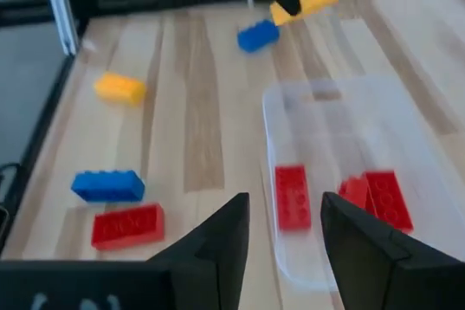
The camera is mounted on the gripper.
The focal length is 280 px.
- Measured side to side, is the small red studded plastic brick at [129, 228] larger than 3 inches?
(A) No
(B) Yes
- (A)
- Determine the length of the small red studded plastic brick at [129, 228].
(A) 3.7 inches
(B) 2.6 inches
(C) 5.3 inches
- (B)
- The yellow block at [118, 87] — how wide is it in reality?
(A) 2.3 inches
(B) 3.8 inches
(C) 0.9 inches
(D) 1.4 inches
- (D)
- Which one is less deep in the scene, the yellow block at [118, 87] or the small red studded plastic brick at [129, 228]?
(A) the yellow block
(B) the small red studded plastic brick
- (B)
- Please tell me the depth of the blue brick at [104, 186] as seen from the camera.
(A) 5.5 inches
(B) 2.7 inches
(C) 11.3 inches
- (C)
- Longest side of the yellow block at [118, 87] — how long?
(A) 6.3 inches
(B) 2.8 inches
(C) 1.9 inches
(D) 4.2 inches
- (B)
